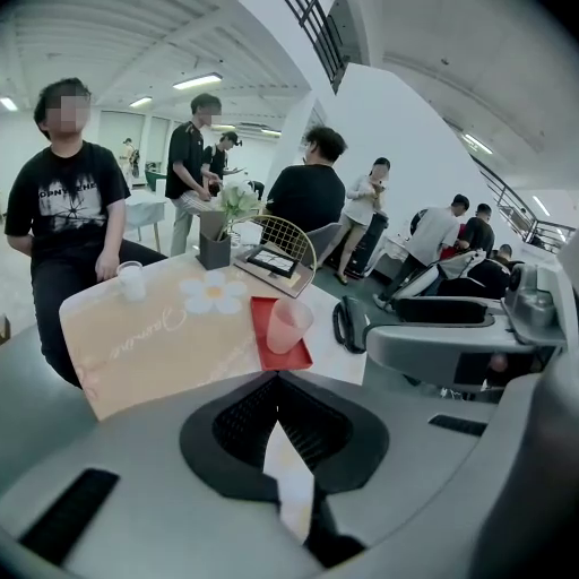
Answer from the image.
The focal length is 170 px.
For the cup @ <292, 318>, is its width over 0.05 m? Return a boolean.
true
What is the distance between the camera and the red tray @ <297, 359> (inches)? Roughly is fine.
Estimated at 13 in.
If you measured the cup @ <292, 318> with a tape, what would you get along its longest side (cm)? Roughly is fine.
Maybe 11 cm.
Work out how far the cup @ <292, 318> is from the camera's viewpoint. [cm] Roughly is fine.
About 32 cm from the camera.
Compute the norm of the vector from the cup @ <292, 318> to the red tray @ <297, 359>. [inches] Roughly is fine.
I'd say 3 in.
